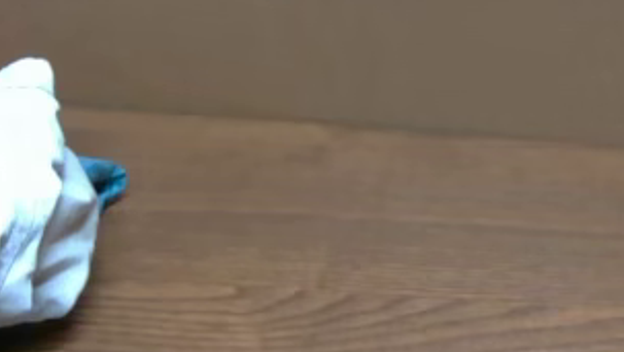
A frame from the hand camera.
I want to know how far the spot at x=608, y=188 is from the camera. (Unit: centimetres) Approximately 51.7 centimetres
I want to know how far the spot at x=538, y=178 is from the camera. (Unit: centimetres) Approximately 53.6 centimetres
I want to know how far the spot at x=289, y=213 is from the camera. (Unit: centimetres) Approximately 48.3 centimetres
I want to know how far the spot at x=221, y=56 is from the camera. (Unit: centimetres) Approximately 61.7 centimetres
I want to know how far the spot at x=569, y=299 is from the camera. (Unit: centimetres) Approximately 38.9 centimetres
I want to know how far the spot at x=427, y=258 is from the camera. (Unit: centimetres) Approximately 43.0 centimetres
